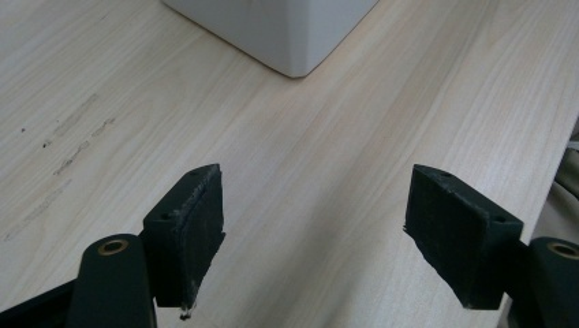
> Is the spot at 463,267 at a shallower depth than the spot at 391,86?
Yes.
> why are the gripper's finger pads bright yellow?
They aren't, they're black.
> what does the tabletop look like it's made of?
It looks like light wood or a wood-grain laminate.
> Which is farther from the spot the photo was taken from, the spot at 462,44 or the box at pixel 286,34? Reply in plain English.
The spot at 462,44 is the more distant one.
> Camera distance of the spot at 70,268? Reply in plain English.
It's about 17.1 centimeters away.
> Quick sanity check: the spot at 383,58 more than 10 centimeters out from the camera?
Yes.
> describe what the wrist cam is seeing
The camera looks down at a table, with a gripper finger on each side of the lower part of the frame and nothing held between them. The bottom corner of a plain, hard-edged object shows at the top. There are a few dark marks on the left side of the surface.
